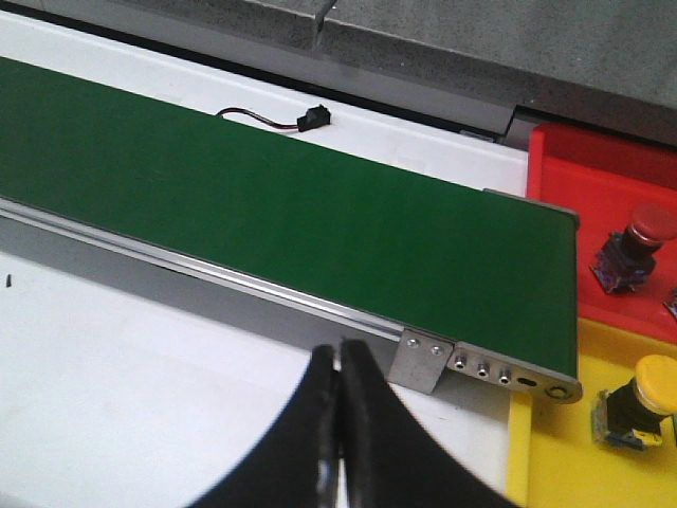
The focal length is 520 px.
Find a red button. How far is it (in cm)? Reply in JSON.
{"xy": [654, 222], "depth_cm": 40.9}
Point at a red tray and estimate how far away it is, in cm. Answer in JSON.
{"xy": [598, 175], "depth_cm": 56.5}
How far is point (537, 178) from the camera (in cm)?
50.6
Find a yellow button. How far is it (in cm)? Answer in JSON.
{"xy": [657, 369], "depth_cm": 32.4}
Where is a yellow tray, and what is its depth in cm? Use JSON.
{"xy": [557, 468], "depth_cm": 35.3}
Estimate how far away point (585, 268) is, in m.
0.473
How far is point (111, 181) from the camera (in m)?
0.393
